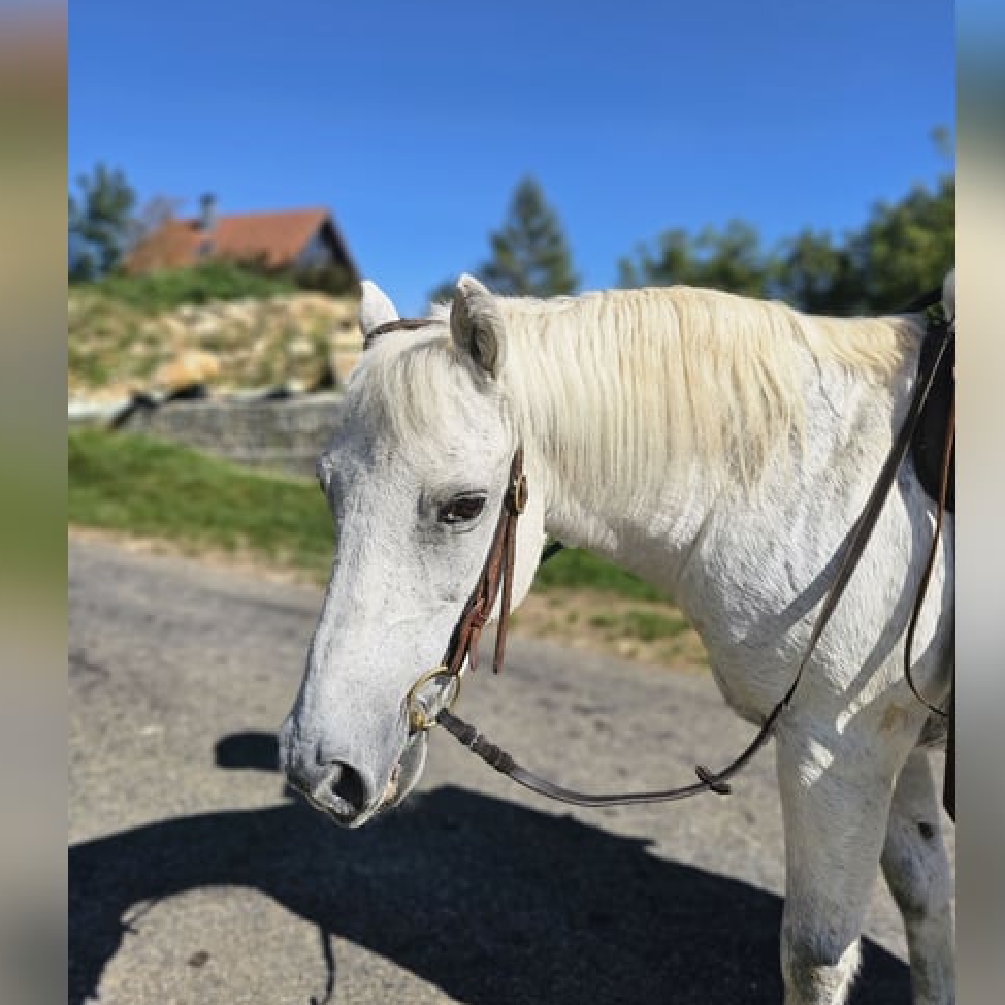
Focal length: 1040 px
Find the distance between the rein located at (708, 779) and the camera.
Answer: About 156 cm
